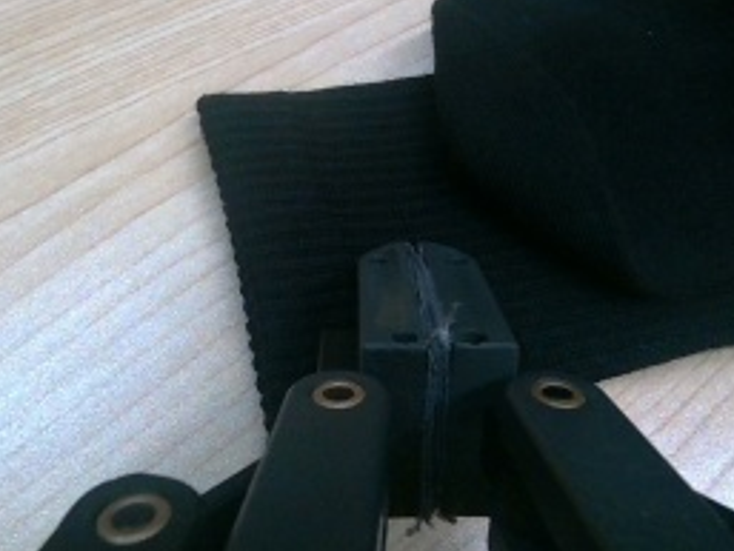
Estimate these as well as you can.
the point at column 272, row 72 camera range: 13.9 cm
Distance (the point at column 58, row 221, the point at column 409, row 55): 8.5 cm
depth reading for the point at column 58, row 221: 11.9 cm
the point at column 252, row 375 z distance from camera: 10.5 cm
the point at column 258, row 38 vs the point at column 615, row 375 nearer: the point at column 615, row 375
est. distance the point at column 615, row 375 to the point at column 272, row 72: 9.5 cm
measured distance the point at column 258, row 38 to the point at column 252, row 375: 8.1 cm
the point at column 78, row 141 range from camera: 12.7 cm
